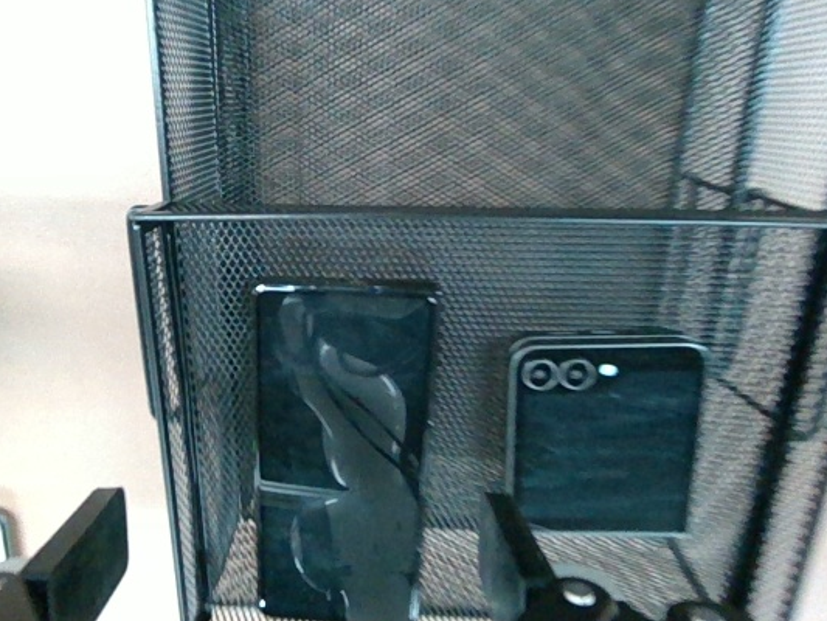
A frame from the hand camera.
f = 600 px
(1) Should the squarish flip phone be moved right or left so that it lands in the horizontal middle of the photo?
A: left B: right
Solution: A
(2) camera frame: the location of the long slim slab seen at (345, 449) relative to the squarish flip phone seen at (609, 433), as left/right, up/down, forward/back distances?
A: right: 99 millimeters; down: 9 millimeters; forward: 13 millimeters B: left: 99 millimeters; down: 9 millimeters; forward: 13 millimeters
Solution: B
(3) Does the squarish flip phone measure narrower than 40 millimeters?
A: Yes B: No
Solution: B
